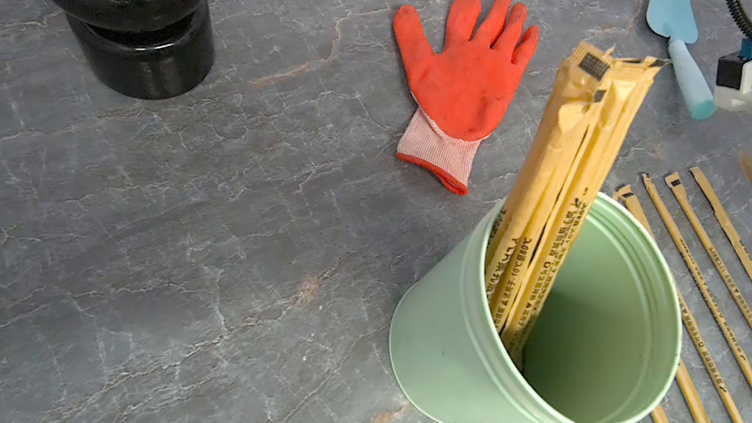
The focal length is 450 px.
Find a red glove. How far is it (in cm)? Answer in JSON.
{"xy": [465, 80], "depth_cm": 42.1}
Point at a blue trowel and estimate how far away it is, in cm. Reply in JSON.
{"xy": [672, 21], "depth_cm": 54.2}
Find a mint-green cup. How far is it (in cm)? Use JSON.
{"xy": [608, 330], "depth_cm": 25.0}
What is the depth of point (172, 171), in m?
0.33
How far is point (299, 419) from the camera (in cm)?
29.6
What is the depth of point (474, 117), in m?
0.41
